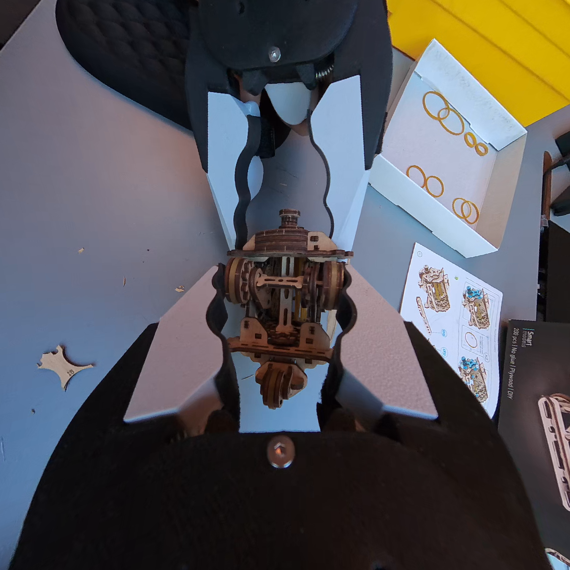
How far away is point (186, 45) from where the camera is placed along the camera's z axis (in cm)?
19.0

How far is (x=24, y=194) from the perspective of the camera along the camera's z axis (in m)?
0.159

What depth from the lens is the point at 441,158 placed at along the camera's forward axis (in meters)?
0.294

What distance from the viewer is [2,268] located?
150 mm

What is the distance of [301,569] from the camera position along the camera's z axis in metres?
0.037

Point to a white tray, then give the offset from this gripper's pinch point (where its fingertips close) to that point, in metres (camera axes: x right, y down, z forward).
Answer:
(401,191), offset (0.118, -0.081, 0.087)

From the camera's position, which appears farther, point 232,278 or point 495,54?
point 495,54

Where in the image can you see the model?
(283,296)

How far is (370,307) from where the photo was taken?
9.7 cm

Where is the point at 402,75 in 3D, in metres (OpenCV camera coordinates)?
(0.144, -0.258, 0.294)

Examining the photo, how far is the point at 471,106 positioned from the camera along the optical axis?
303 mm

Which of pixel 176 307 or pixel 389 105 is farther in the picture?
pixel 389 105

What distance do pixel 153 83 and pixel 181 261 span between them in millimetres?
133

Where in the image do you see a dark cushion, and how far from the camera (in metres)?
(123, 46), 0.174 metres

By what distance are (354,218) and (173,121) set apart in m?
0.174

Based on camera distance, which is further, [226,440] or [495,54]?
[495,54]

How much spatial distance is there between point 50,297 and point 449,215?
1.109 ft

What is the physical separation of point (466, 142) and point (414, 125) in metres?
0.085

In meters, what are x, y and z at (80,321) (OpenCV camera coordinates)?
(-0.136, 0.025, 0.159)

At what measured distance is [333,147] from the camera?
12.3 cm
